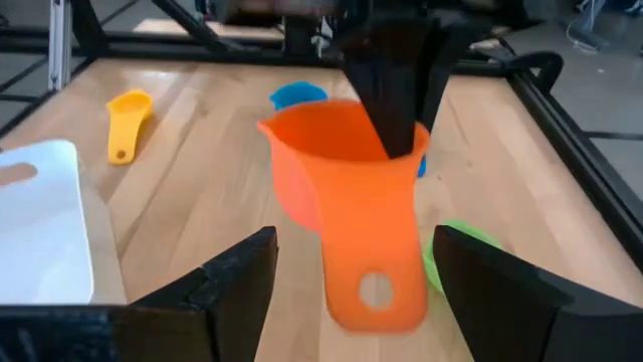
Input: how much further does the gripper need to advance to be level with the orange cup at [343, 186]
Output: 3.2 cm
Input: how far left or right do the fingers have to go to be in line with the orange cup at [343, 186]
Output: Left: 0.2 cm
